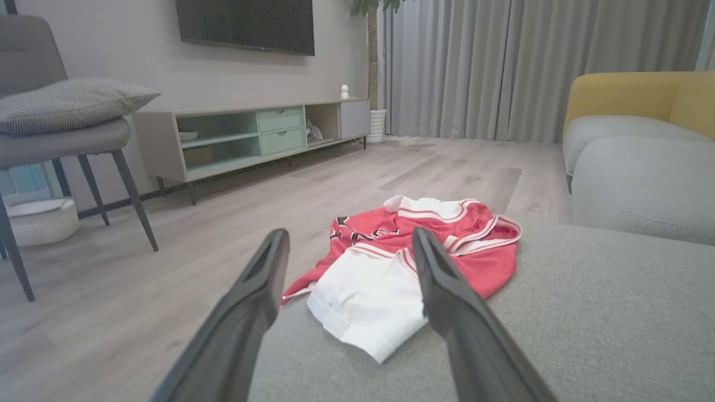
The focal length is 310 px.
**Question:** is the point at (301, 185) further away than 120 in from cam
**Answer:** no

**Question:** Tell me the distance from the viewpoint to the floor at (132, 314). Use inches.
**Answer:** It's roughly 33.2 in from the lens.

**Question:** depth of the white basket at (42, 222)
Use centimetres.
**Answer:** Roughly 123.6 cm from the viewpoint.

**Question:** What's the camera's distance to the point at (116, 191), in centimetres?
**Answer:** It's roughly 168.2 cm from the lens.

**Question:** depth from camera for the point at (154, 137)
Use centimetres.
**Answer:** The camera is 163.3 cm from the point at (154, 137).

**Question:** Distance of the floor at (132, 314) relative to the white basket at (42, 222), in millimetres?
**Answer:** 839 mm or so.

